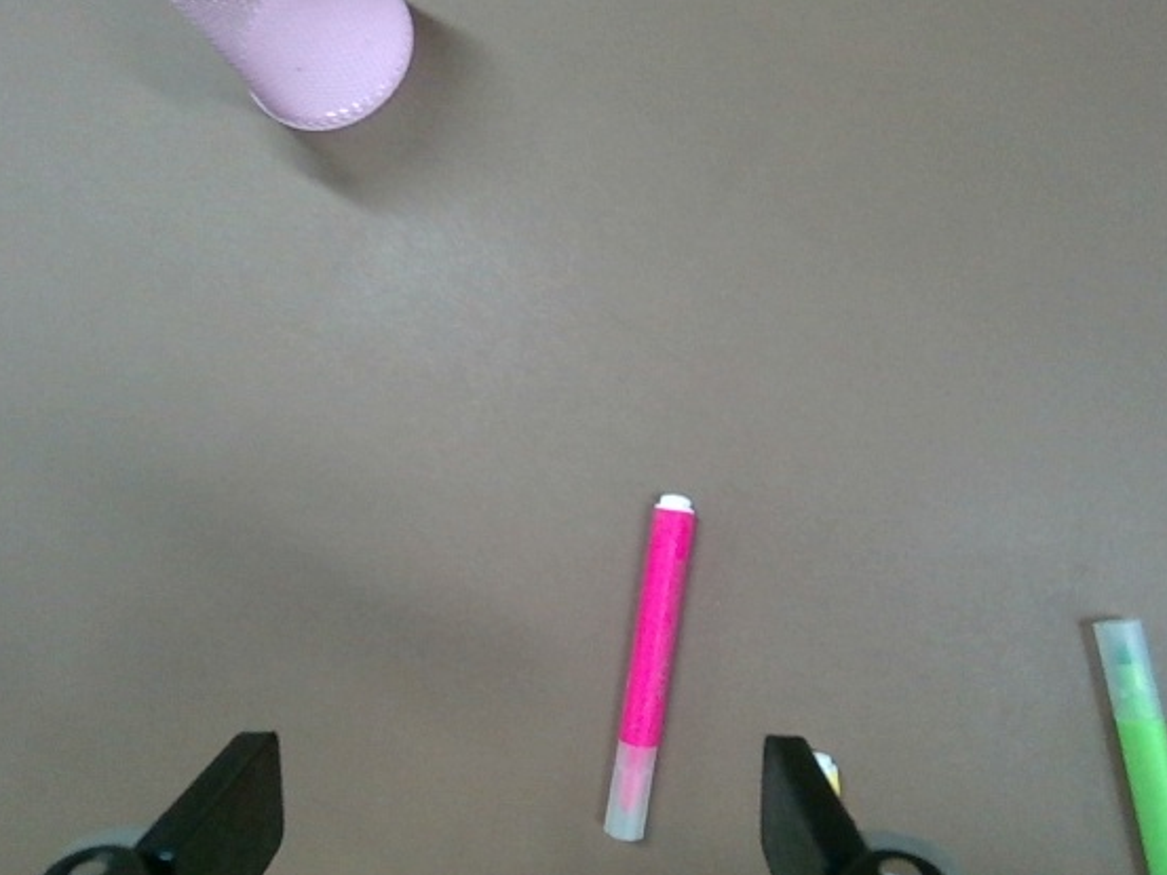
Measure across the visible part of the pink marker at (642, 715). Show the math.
Actual size ≈ 13.5 cm
Edges: (622, 841), (678, 495)
Apparent size = √((678 − 622)² + (841 − 495)²) = 351 px
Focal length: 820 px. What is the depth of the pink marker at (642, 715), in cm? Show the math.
Distance = focal length × actual size / apparent size = 820 × 13.5 / 351 = 31.5 cm
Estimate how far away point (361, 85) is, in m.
0.35
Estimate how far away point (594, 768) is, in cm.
32.3
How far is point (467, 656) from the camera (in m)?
0.34
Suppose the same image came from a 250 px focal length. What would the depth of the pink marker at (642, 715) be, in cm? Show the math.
Distance = focal length × actual size / apparent size = 250 × 13.5 / 351 = 9.6 cm
